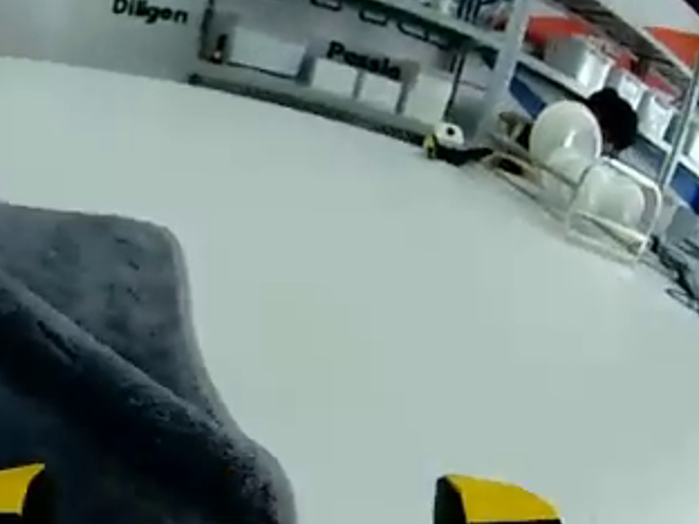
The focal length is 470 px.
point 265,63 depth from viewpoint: 225.0 cm
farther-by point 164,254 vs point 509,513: 21.8 cm
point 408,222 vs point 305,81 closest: Point 408,222
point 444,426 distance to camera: 26.0 cm
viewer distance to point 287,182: 55.9 cm
